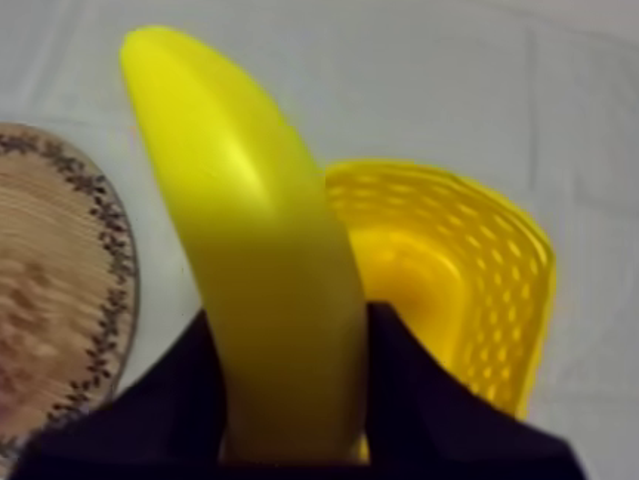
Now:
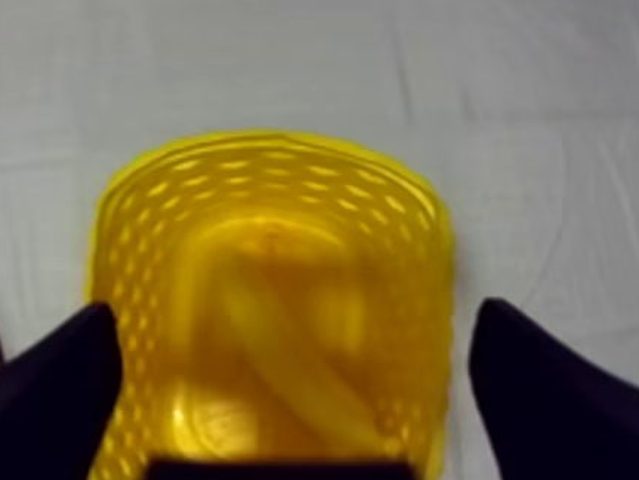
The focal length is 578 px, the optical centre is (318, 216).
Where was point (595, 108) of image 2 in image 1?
out of view
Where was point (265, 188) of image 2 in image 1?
[412, 213]
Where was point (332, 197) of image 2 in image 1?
[463, 233]
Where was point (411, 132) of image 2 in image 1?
[527, 197]
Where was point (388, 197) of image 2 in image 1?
[510, 242]
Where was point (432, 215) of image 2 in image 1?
[544, 263]
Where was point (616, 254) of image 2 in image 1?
out of view
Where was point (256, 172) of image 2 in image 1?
[415, 198]
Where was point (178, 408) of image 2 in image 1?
hidden
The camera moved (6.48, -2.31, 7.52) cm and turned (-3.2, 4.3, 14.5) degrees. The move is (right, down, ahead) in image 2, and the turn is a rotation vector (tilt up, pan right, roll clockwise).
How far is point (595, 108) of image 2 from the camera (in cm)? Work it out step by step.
In image 1: out of view, so can't triangulate
Depth ≈ 42.8 cm
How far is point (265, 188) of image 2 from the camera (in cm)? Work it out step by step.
In image 1: (412, 213)
Lens distortion: small
With the camera's turn undone = (412, 213) rotated by (3.2, -4.3, -14.5) degrees = (361, 163)
Parallax in x = 361 - 265 = 96 px
Pixels from centre = 361 - 318 = 43 px
Depth = (focal length * move right - pixels from centre * move ahead) / parallax = (578 * 6.48 - 43 * 7.52) / 96 = (3745.44 - 323.36) / 96 = 3422.08 / 96 = 35.6 cm
